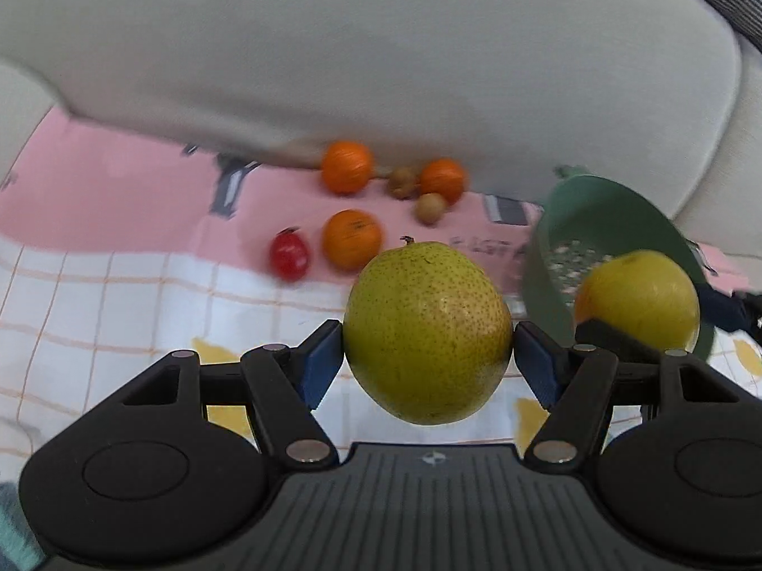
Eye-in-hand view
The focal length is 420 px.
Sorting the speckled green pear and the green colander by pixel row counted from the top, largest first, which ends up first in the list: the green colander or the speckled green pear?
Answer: The speckled green pear.
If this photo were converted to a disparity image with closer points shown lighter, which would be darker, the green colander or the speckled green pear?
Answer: The green colander.
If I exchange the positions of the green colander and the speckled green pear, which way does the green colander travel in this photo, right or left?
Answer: Left.
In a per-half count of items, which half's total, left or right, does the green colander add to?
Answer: Right.
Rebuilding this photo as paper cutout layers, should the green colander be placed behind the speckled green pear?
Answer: Yes.
